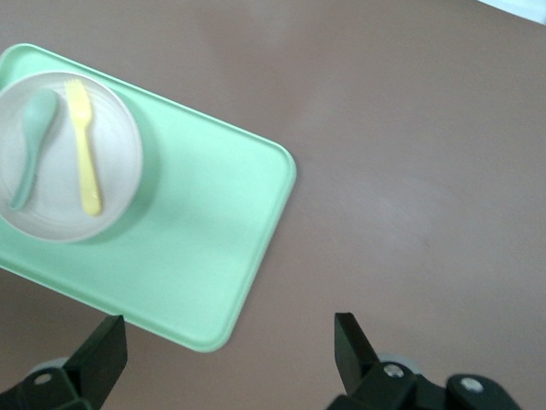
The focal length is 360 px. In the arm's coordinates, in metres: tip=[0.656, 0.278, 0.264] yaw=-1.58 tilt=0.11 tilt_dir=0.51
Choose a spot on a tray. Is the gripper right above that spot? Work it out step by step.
Tray: at (207, 234)
Going straight down, the gripper lands at: (255, 237)
Error right in the image ≈ -0.058 m
Error up in the image ≈ 0.003 m
Image right, in the arm's axes = (cos(yaw), sin(yaw)) = (cos(-1.58), sin(-1.58)) = (-0.009, -1.000)
Image up, in the arm's axes = (-sin(yaw), cos(yaw)) = (1.000, -0.009)
Move = error right * image right + error up * image up = -0.058 * (-0.009, -1.000) + 0.003 * (1.000, -0.009) = (0.004, 0.058) m
Goal = tip + move = (0.656, 0.278) + (0.004, 0.058) = (0.660, 0.336) m
Distance to move = sqrt(0.004^2 + 0.058^2) = 0.058 m
Lined up (within 0.02 m)? 0.058 >= 0.02, so no
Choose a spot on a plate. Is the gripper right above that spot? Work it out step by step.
Plate: at (119, 143)
Going straight down, the gripper lands at: (255, 237)
Error right in the image ≈ -0.158 m
Error up in the image ≈ 0.113 m
Image right, in the arm's axes = (cos(yaw), sin(yaw)) = (cos(-1.58), sin(-1.58)) = (-0.009, -1.000)
Image up, in the arm's axes = (-sin(yaw), cos(yaw)) = (1.000, -0.009)
Move = error right * image right + error up * image up = -0.158 * (-0.009, -1.000) + 0.113 * (1.000, -0.009) = (0.114, 0.157) m
Goal = tip + move = (0.656, 0.278) + (0.114, 0.157) = (0.770, 0.435) m
Distance to move = sqrt(0.114^2 + 0.157^2) = 0.194 m
Lined up (within 0.02 m)? 0.194 >= 0.02, so no
